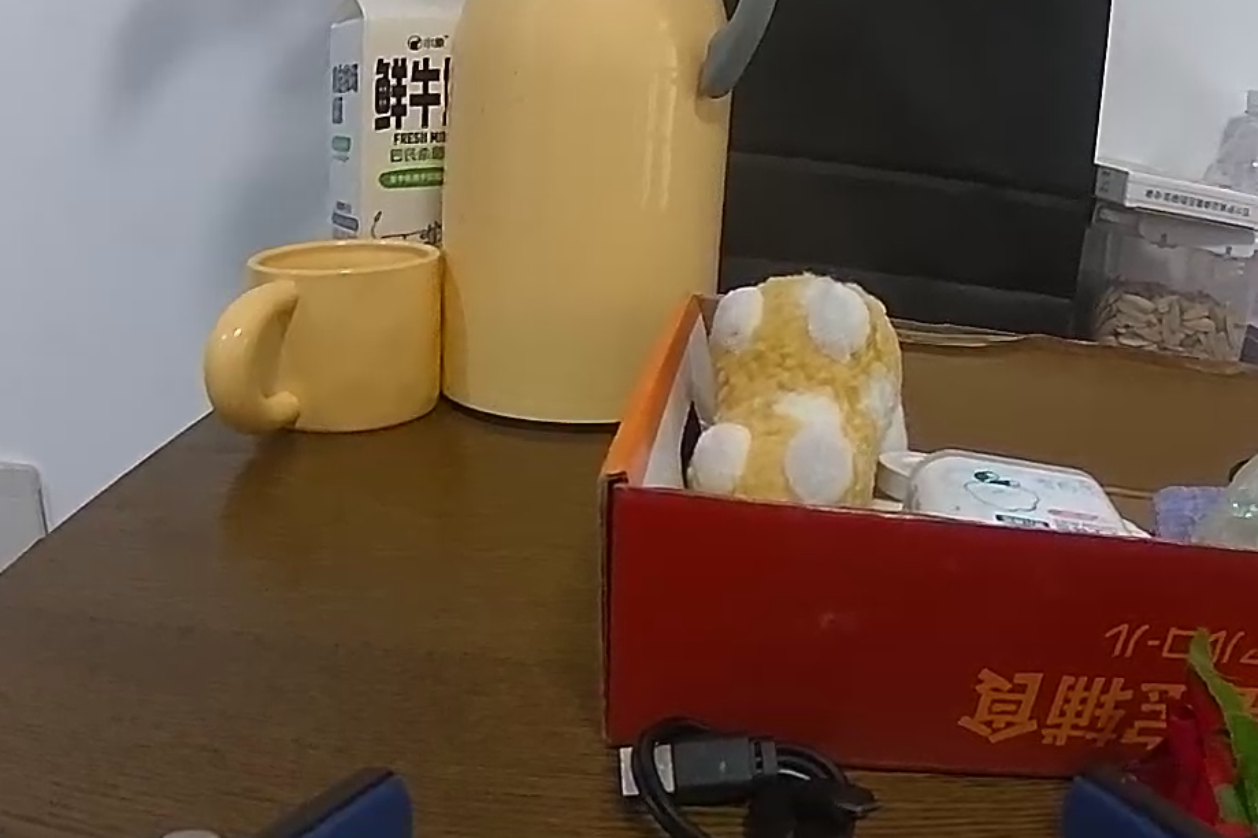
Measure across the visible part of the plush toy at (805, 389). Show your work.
Physical span ≈ 6.2 cm
Edges: (703, 378), (899, 400)
Span in pixels = √((899 − 703)² + (400 − 378)²) = 197 px
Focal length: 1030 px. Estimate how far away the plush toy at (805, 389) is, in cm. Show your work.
Depth = focal length × physical span / span in pixels = 1030 × 6.2 / 197 = 32.4 cm
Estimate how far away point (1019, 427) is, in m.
0.446
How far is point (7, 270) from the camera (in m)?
0.694
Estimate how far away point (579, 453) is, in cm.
44.6
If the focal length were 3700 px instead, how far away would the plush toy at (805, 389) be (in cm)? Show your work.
Depth = focal length × physical span / span in pixels = 3700 × 6.2 / 197 = 116.4 cm
